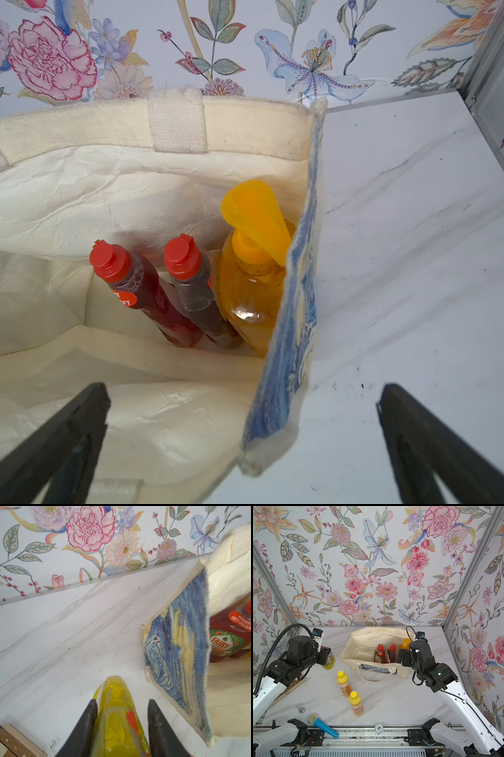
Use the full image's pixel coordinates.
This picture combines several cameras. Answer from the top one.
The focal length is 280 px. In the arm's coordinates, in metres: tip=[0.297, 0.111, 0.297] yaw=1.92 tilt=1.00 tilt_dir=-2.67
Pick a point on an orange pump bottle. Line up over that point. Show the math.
Orange pump bottle: pixel (252, 279)
Going straight down, the gripper lands at: (285, 414)
Offset right in the picture ≈ -0.010 m
Offset up in the picture ≈ 0.080 m
Picture right, in the arm's axes = (cos(yaw), sin(yaw)) = (cos(1.92), sin(1.92)) = (-0.342, 0.940)
Picture up, in the arm's axes = (-sin(yaw), cos(yaw)) = (-0.940, -0.342)
Move = offset right × picture right + offset up × picture up = -0.010 × (-0.342, 0.940) + 0.080 × (-0.940, -0.342) = (-0.072, -0.037) m
New position = tip + move = (0.297, 0.111) + (-0.072, -0.037) = (0.225, 0.074) m
Length of the move = √((-0.072)² + (-0.037)²) = 0.081 m
Lined up before moving (within 0.02 m)? 0.081 ≥ 0.02, so no
